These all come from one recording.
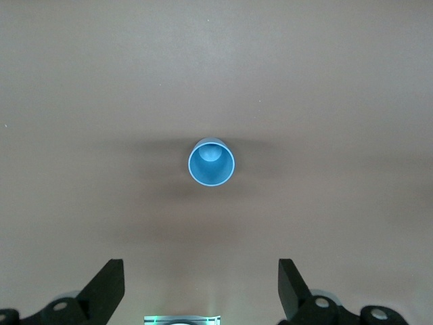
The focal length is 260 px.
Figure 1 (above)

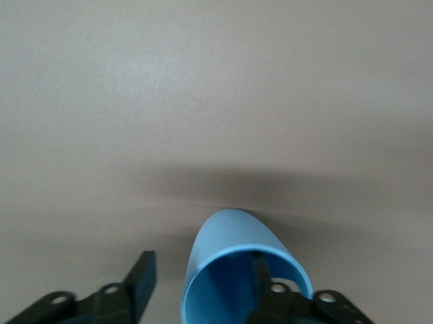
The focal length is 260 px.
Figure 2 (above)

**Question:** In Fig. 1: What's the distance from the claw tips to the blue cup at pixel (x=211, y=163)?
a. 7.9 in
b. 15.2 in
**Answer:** b. 15.2 in

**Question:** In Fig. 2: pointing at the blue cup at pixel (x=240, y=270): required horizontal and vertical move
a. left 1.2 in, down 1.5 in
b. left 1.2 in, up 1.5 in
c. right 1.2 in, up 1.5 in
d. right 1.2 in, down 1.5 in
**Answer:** d. right 1.2 in, down 1.5 in

